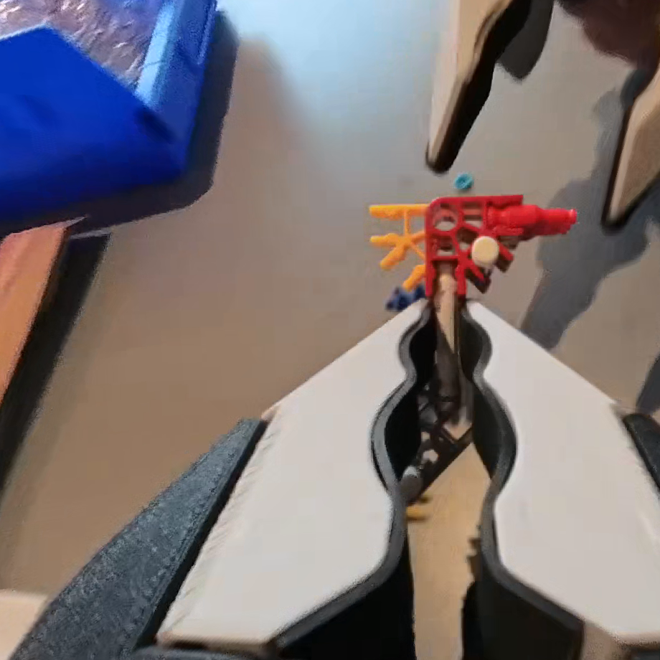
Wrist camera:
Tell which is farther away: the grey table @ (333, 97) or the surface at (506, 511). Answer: grey table @ (333, 97)
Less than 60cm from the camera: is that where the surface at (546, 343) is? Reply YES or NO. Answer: YES
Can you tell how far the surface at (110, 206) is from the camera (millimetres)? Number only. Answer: 403
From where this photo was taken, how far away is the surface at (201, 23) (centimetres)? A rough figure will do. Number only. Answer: 42
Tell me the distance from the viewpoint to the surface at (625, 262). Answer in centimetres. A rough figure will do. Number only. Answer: 24
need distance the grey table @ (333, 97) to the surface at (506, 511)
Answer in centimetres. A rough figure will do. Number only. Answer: 35
